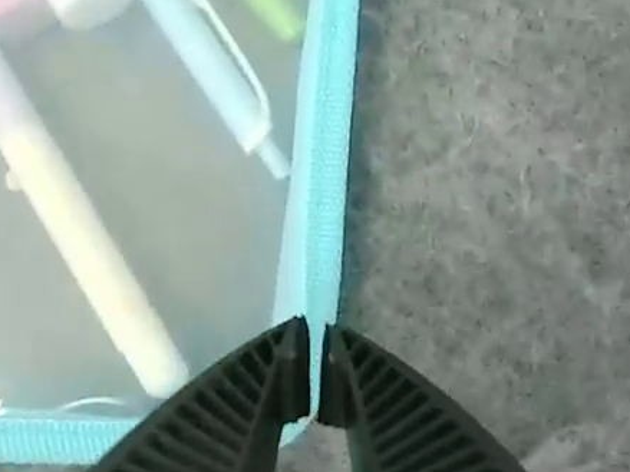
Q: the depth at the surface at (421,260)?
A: 17.7cm
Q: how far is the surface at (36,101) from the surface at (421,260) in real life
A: 11.1cm
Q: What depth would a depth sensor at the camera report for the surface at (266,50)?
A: 18.2cm
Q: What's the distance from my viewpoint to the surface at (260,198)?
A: 17.7cm
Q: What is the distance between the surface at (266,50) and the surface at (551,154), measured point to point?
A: 8.6cm
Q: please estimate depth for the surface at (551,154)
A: 18.1cm
